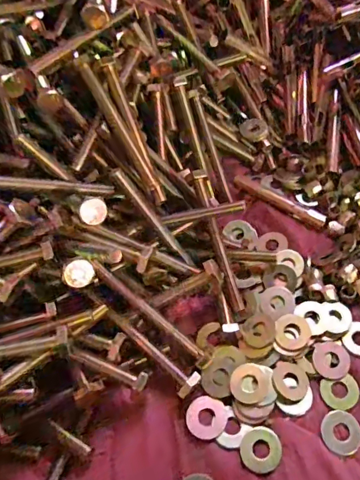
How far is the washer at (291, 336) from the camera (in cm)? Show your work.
Opposite edges: (291, 313), (291, 354)
True size ≈ 2.7 cm
Apparent size = 354 - 313 = 41 px
Focal length ≈ 440 px
Depth = focal length · true size / apparent size = 440 · 2.7 / 41 = 29.0 cm
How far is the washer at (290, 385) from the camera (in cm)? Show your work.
Opposite edges: (290, 362), (290, 403)
True size ≈ 2.7 cm
Apparent size = 403 - 362 = 41 px
Depth = focal length · true size / apparent size = 440 · 2.7 / 41 = 29.0 cm
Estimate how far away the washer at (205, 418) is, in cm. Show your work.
Opposite edges: (206, 395), (206, 441)
True size ≈ 2.8 cm
Apparent size = 441 - 395 = 46 px
Depth = focal length · true size / apparent size = 440 · 2.8 / 46 = 26.8 cm
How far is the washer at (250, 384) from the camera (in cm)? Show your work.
Opposite edges: (250, 362), (250, 405)
True size ≈ 2.7 cm
Apparent size = 405 - 362 = 43 px
Depth = focal length · true size / apparent size = 440 · 2.7 / 43 = 27.6 cm
